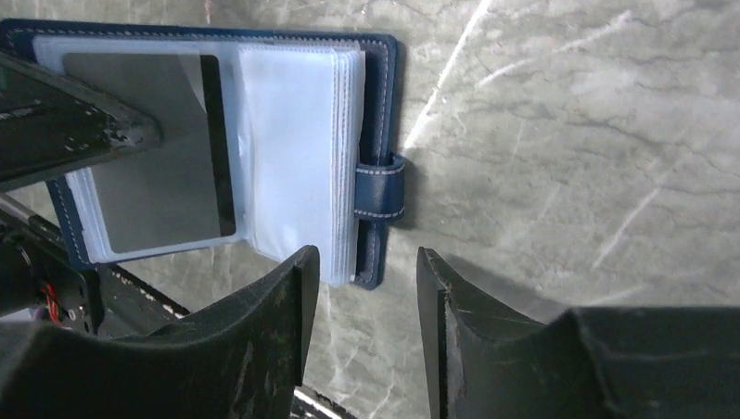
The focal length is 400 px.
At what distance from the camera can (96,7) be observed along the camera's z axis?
0.798 ft

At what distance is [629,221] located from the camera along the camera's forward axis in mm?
120

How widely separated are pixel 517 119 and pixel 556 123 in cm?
1.2

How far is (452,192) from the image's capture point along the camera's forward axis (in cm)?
14.9

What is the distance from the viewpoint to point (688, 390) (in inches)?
1.13

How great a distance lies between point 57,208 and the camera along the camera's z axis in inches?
6.69

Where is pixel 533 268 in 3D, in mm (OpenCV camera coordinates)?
(58, 21, 140)

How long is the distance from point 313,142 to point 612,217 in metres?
0.106

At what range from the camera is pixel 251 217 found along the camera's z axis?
195 mm

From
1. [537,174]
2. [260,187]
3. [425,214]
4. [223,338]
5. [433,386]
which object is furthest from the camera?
[260,187]

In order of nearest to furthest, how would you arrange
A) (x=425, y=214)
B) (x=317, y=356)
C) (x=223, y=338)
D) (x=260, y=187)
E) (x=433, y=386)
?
(x=223, y=338), (x=433, y=386), (x=425, y=214), (x=260, y=187), (x=317, y=356)

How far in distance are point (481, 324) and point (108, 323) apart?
362 mm

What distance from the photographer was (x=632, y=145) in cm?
11.5

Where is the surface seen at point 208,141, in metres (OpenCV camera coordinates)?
(-0.071, -0.030, 0.179)

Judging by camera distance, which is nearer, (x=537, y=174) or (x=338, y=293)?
(x=537, y=174)

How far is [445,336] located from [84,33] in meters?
0.165

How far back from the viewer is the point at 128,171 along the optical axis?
17.0 centimetres

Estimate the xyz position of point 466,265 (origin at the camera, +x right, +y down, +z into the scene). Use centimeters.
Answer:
(3.7, 2.1, 15.3)

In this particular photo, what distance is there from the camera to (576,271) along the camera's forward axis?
0.132 m

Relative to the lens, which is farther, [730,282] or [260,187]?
[260,187]

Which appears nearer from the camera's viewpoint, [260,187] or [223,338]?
[223,338]

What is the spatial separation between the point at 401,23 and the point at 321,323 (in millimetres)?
143

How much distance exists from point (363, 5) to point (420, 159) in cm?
6.2
